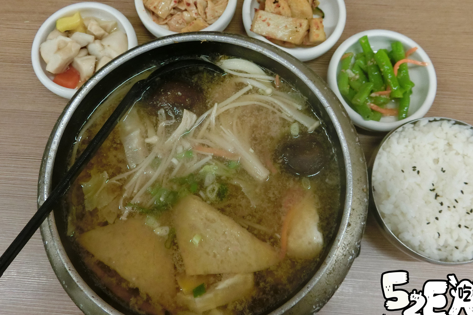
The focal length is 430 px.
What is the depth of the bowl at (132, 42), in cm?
39.5
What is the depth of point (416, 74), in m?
0.372
